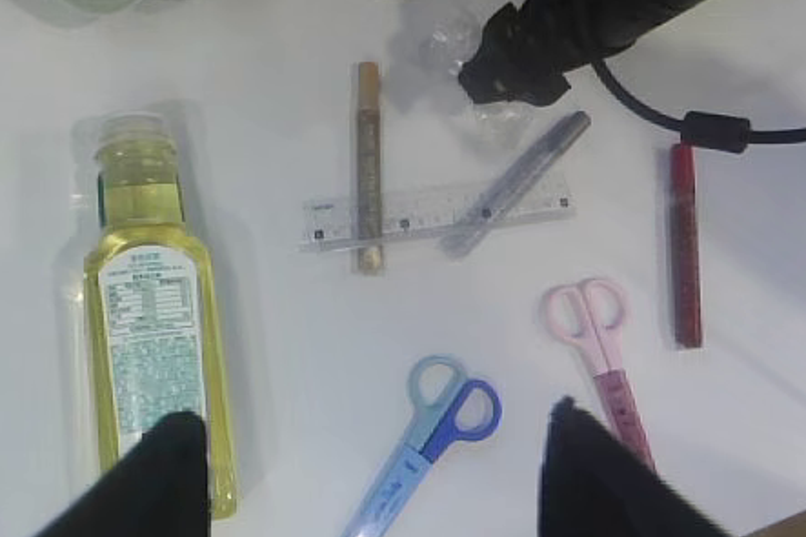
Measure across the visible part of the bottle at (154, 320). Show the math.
Real span ≈ 6.1 cm
Endpoints: (84, 328), (218, 313)
Span in pixels = √((218 - 84)² + (328 - 313)²) = 135 px
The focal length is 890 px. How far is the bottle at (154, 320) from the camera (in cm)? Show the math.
Distance from the camera = focal length × real span / span in pixels = 890 × 6.1 / 135 = 40.2 cm
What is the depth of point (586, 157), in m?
0.555
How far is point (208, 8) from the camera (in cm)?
53.2
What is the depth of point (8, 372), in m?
0.448
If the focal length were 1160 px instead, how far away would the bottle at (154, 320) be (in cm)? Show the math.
Distance from the camera = focal length × real span / span in pixels = 1160 × 6.1 / 135 = 52.4 cm
